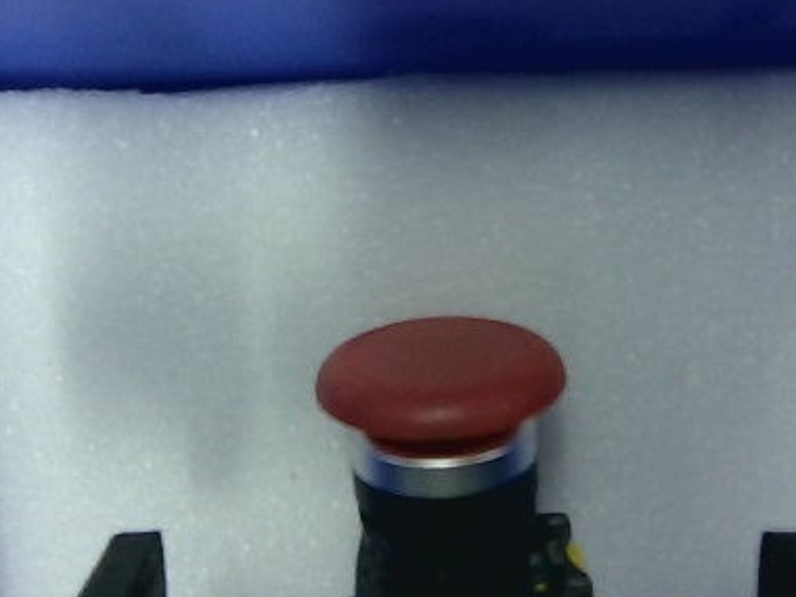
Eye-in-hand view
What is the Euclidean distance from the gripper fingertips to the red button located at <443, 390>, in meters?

0.037 meters.

